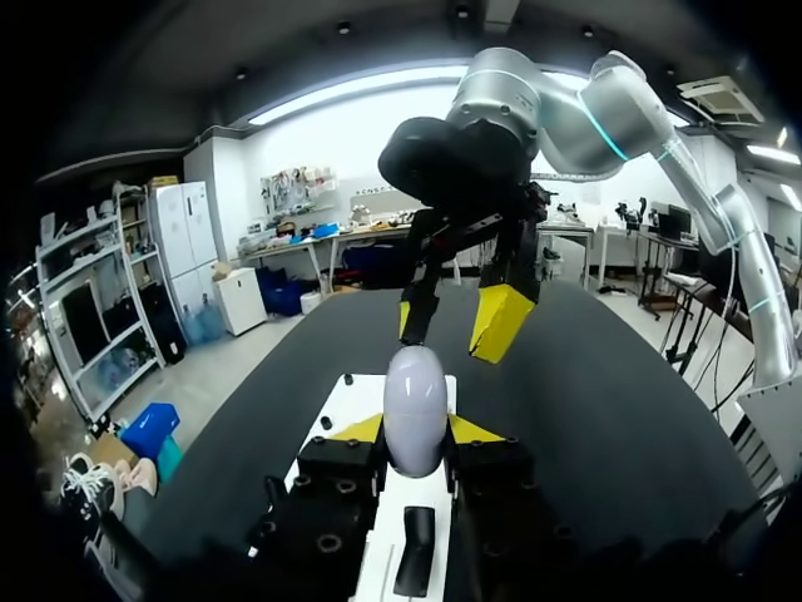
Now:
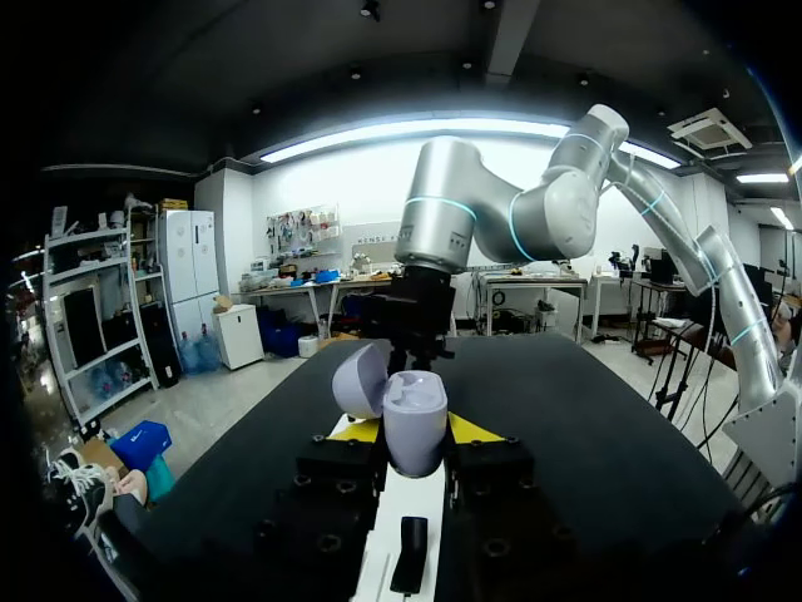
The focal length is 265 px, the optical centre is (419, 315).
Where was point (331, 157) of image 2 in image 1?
[322, 112]
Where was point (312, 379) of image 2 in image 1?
[311, 339]
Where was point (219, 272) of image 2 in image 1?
[216, 240]
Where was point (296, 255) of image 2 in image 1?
[293, 212]
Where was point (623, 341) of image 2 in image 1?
[630, 294]
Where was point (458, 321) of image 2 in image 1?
[461, 269]
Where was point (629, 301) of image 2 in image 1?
[636, 254]
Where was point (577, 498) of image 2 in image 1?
[599, 473]
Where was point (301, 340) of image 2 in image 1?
[303, 297]
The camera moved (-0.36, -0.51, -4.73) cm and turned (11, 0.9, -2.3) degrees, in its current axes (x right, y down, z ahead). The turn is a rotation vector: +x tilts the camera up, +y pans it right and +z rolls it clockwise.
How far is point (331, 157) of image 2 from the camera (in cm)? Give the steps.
In image 1: (322, 112)
Lens distortion: too large to triangulate
Depth: about 295.6 cm
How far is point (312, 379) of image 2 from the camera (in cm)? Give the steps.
In image 1: (311, 339)
Lens distortion: too large to triangulate
Depth: about 51.5 cm
